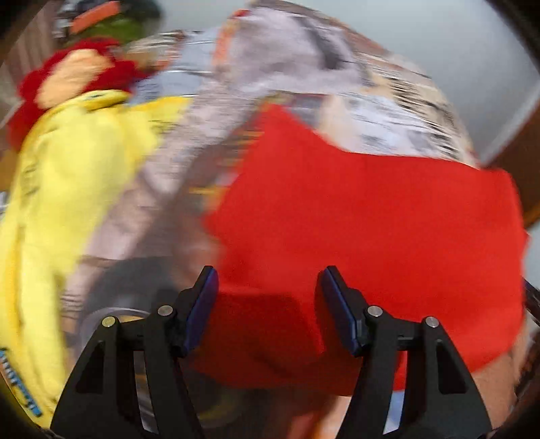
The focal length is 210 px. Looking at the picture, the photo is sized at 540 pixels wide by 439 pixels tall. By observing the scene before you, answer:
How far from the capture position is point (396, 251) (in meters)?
0.13

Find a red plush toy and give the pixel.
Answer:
(68, 78)

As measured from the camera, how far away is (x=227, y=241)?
14.4 cm

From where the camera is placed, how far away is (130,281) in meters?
0.11

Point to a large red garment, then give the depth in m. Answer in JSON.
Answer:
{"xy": [371, 220], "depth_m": 0.145}

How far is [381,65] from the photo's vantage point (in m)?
0.37

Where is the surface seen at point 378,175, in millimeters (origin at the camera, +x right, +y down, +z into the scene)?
(96, -38, 165)

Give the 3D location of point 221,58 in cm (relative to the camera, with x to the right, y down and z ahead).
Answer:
(-8.4, -27.1, 27.0)

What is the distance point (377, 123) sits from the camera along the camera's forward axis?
24.4 cm

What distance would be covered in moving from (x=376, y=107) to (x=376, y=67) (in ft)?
0.83

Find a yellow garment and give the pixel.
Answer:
(68, 186)

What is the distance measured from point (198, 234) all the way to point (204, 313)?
0.07 meters

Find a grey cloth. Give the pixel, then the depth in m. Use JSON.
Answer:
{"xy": [270, 51], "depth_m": 0.276}

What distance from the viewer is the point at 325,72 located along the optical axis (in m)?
0.32

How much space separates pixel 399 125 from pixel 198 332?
0.33 meters

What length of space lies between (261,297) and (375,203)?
0.371 feet

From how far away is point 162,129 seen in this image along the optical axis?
0.21m

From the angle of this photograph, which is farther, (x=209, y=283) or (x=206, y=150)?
(x=206, y=150)

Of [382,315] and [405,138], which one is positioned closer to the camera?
[382,315]

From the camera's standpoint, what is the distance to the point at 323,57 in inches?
12.00
